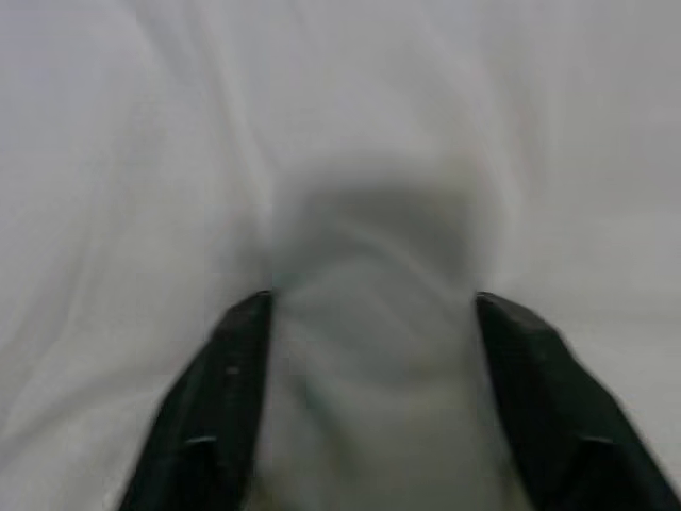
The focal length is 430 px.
The camera's distance to the surface at x=213, y=466 comes out to 2.7 inches.
The estimated depth of the surface at x=59, y=374 from the camera is 3.7 inches.
Comparing the surface at x=197, y=307 and the surface at x=397, y=30, the more distant object is the surface at x=397, y=30.
The picture puts the surface at x=386, y=301 at a depth of 4.0 inches.
